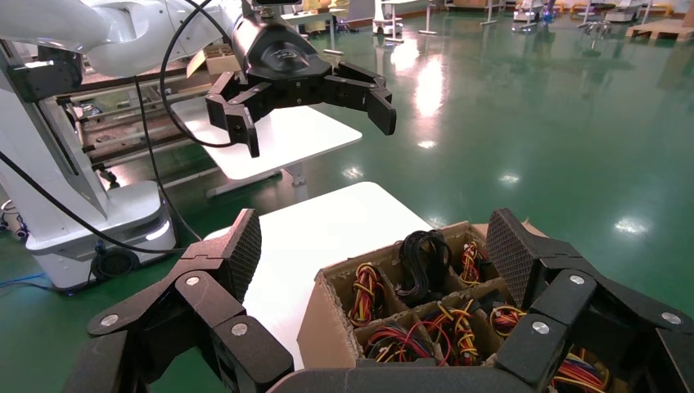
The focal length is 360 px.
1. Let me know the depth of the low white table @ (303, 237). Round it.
Approximately 0.9 meters
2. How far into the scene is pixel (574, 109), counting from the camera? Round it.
Approximately 3.2 meters
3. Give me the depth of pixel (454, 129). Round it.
Approximately 2.9 meters
